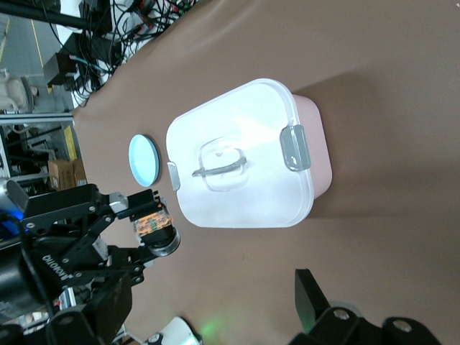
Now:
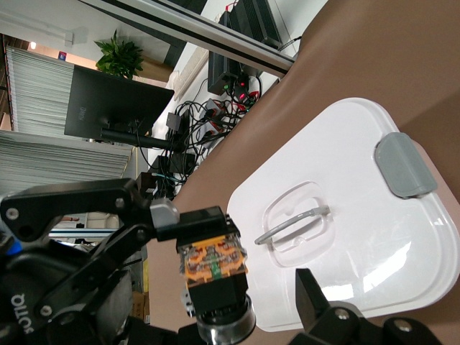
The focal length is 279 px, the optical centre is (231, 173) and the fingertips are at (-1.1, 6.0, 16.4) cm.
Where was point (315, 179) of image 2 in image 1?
[239, 136]
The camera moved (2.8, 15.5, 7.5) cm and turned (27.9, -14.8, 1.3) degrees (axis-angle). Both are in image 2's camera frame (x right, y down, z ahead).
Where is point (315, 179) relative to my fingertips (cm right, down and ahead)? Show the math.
Same point in image 1: (239, 136)
Lens distortion: small
With the camera's turn undone = (239, 136) rotated by (-27.9, 14.8, -1.3) degrees = (318, 278)
Parallax in y = 278 - 179 = 99 px
Pixels from centre = 278 - 173 = 105 px
Depth = (focal length × move down - pixels from centre × move ahead) / parallax = (279 × 15.5 - 105 × 7.5) / 99 = (4324.5 - 787.5) / 99 = 3537 / 99 = 35.7 cm
Right of the camera = (x - centre x) × depth / focal length = (315 - 231) × 35.7 / 279 = 10.7 cm
Down from the camera = (y - centre y) × depth / focal length = (179 - 173) × 35.7 / 279 = 0.8 cm
From the fingertips = (right, down, depth) - fingertips = (10.7, 0.8, 35.7) - (-1.1, 6.0, 16.4) = (11.8, -5.2, 19.3) cm
If I closed now, would that point be between the fingertips? no
